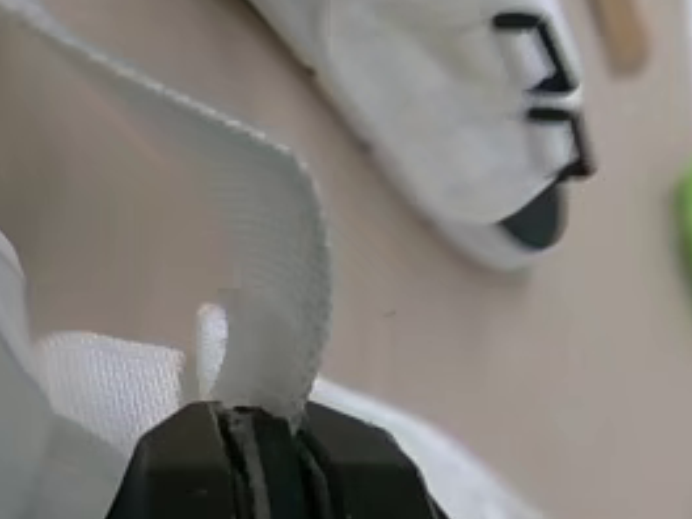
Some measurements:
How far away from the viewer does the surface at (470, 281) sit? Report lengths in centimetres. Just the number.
37.0
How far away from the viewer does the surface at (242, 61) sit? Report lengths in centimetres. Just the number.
28.4
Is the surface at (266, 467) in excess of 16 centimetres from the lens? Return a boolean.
False
